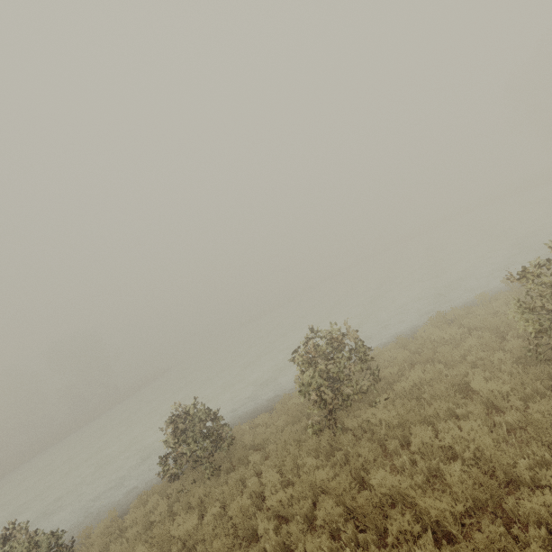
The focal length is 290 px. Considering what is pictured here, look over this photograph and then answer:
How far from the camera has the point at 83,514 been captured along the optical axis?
12340 mm

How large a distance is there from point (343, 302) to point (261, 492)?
26871 millimetres

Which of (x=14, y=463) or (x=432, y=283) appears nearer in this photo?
(x=432, y=283)

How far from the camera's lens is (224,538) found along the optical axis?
612 cm

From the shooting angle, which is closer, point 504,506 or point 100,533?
point 504,506

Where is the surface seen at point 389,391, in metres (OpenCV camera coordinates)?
(3.53, 3.60, 8.89)

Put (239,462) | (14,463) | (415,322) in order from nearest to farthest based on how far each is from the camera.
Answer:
(239,462), (415,322), (14,463)

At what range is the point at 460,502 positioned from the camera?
4.69 m

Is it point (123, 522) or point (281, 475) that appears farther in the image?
point (123, 522)

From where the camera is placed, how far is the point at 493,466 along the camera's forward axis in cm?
523

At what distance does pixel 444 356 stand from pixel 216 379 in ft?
71.1

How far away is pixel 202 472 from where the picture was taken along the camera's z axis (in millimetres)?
9562

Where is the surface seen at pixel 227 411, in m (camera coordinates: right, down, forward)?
(-2.67, 7.52, 15.74)

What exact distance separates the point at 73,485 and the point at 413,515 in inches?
822

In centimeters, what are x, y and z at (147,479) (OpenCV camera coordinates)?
(-562, 890, 1244)

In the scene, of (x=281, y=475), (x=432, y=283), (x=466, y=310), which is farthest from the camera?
(x=432, y=283)

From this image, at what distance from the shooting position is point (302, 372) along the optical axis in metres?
8.90

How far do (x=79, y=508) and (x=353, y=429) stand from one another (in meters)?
14.2

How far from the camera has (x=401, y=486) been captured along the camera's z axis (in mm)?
5366
